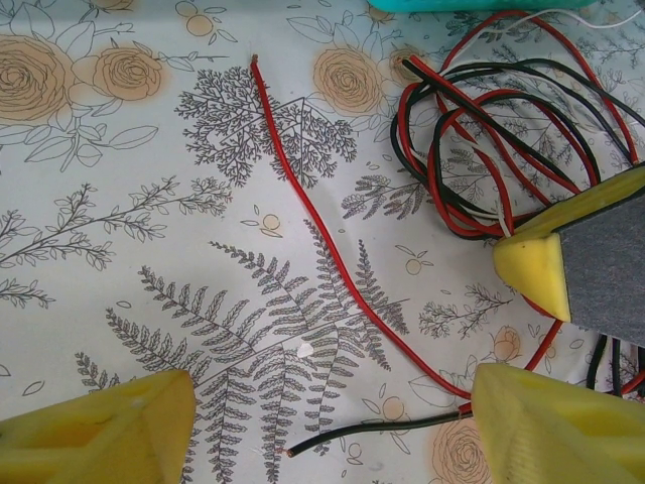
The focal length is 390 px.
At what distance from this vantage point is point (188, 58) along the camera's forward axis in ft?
0.60

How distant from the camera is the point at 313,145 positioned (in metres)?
0.19

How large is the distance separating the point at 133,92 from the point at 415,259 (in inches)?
5.94

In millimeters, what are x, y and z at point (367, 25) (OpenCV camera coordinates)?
(23, -123, 221)

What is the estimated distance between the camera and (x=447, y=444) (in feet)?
0.59

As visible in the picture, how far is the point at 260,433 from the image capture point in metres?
0.16

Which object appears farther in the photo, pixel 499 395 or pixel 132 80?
pixel 132 80

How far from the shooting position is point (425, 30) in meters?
0.23

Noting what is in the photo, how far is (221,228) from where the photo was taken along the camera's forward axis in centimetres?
16.9

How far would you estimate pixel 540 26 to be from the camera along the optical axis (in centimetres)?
27.1

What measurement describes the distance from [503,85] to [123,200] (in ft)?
0.75

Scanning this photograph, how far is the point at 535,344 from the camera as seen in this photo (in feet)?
0.68

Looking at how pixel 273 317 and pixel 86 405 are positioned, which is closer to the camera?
pixel 86 405

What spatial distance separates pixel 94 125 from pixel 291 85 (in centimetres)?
9.2

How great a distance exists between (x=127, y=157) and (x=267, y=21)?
101mm

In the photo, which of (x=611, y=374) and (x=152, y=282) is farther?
(x=611, y=374)

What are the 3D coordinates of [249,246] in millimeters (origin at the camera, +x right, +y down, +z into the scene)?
(-33, 2, 171)

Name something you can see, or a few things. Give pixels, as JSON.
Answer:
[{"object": "loose red wire", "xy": [313, 216]}]
